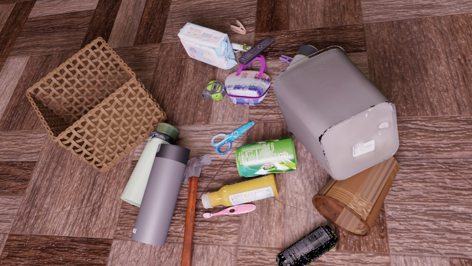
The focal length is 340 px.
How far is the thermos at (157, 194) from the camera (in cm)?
84.1
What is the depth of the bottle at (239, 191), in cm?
83.2
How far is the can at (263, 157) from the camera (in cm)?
84.3
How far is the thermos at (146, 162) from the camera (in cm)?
91.3
